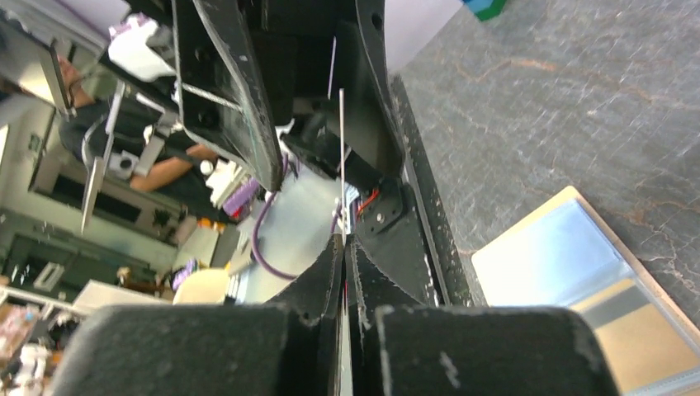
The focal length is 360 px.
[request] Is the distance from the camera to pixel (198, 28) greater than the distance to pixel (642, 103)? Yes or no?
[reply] no
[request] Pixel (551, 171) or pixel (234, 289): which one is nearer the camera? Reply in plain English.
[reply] Pixel (551, 171), I think.
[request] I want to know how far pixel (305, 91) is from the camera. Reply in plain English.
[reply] It's roughly 211 mm from the lens.
